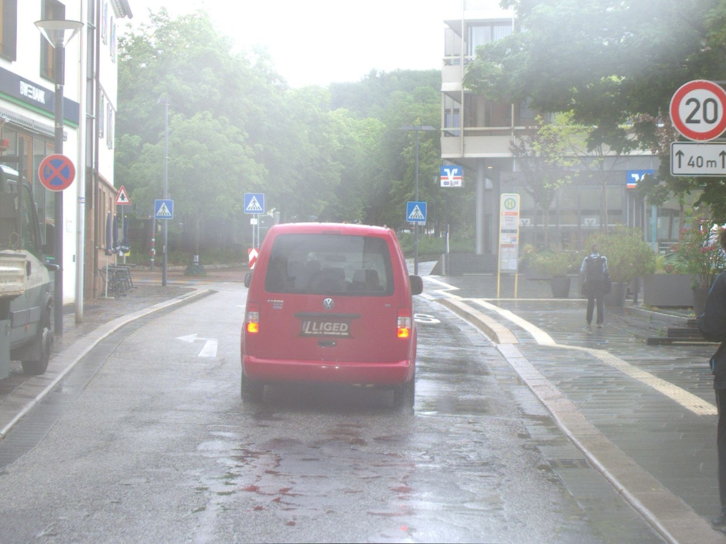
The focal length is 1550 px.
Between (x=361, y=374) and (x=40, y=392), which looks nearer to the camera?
(x=361, y=374)

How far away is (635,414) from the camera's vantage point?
49.4 feet

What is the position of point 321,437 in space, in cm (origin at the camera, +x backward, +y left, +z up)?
(-1310, 35, -138)

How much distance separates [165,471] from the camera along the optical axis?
35.6 feet

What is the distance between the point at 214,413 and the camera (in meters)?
14.6

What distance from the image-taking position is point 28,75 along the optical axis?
30157 millimetres

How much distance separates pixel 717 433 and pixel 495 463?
3754 millimetres

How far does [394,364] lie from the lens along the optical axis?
1442 cm

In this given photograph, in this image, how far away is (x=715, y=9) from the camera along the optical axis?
19828 millimetres

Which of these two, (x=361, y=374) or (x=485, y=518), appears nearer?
(x=485, y=518)

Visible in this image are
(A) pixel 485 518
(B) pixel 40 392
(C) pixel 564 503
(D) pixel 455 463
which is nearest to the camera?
(A) pixel 485 518

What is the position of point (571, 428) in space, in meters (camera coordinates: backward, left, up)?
(-14.54, -1.95, -1.45)

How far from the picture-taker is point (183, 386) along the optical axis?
55.3 feet

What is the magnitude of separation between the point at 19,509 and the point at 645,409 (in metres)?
7.73

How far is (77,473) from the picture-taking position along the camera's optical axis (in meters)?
10.5

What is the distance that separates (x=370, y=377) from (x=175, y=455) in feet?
9.85

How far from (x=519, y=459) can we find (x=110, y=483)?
344 centimetres

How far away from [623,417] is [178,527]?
7.07 metres

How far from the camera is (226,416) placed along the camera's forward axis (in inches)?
557

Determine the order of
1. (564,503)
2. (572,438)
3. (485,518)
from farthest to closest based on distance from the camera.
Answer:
(572,438) → (564,503) → (485,518)

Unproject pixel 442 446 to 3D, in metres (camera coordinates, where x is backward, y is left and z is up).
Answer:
(-14.33, -0.73, -1.60)

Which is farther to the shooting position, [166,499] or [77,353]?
[77,353]

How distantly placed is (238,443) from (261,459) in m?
0.96
